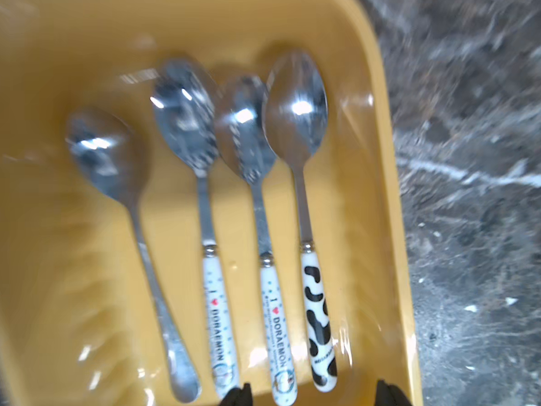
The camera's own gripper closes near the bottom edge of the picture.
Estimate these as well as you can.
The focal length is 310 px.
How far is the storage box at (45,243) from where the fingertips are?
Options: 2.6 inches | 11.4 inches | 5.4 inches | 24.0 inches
5.4 inches
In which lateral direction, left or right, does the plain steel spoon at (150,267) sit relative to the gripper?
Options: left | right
left
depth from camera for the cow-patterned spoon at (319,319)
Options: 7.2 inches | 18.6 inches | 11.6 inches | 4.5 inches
7.2 inches
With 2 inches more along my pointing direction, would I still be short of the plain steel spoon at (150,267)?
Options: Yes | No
Yes
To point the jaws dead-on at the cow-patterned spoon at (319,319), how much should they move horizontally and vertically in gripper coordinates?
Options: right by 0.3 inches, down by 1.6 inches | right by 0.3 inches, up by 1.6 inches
right by 0.3 inches, down by 1.6 inches
